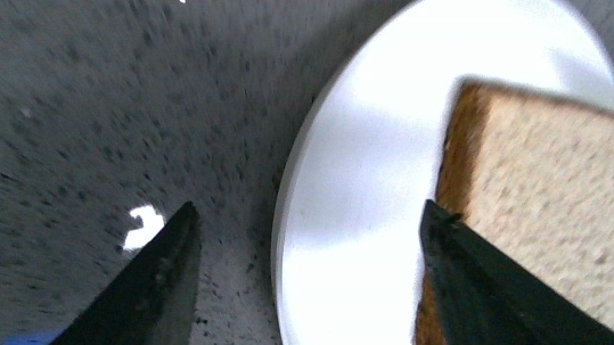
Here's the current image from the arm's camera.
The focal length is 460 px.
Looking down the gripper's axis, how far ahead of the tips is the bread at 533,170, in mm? ~59 millimeters
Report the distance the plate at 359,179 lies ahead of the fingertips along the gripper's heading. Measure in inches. ~1.8 inches
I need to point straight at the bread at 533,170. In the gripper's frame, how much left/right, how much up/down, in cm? right by 9.1 centimeters / down by 2.8 centimeters
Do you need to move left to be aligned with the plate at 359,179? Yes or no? no
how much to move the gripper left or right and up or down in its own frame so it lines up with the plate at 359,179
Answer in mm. right by 23 millimeters / down by 23 millimeters
